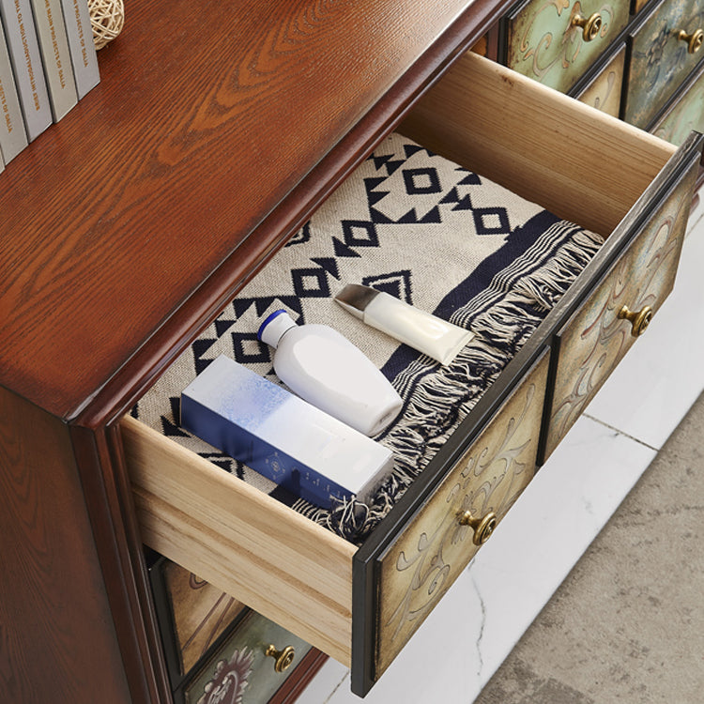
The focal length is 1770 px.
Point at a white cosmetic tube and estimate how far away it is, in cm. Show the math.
Position in the image: (405, 322)
Edges: (340, 292), (461, 348)
Apparent size = sqrt((461 - 340)**2 + (348 - 292)**2) = 133 px
Real size ~ 12.9 cm
Distance = focal length * real size / apparent size = 1770 * 12.9 / 133 = 171.7 cm
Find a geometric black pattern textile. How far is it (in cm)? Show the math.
Position in the image: (418, 266)
Edges: (181, 442), (538, 206)
Apparent size = sqrt((538 - 181)**2 + (442 - 206)**2) = 428 px
Real size ~ 42.7 cm
Distance = focal length * real size / apparent size = 1770 * 42.7 / 428 = 176.6 cm
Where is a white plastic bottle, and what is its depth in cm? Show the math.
Position in the image: (330, 374)
Edges: (265, 321), (390, 420)
Apparent size = sqrt((390 - 265)**2 + (420 - 321)**2) = 159 px
Real size ~ 14.9 cm
Distance = focal length * real size / apparent size = 1770 * 14.9 / 159 = 165.9 cm
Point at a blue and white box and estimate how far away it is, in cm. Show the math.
Position in the image: (283, 435)
Edges: (187, 388), (378, 485)
Apparent size = sqrt((378 - 187)**2 + (485 - 388)**2) = 214 px
Real size ~ 19.0 cm
Distance = focal length * real size / apparent size = 1770 * 19.0 / 214 = 157.1 cm
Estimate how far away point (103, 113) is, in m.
1.569
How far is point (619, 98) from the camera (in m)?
2.109
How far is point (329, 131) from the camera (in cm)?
154.4
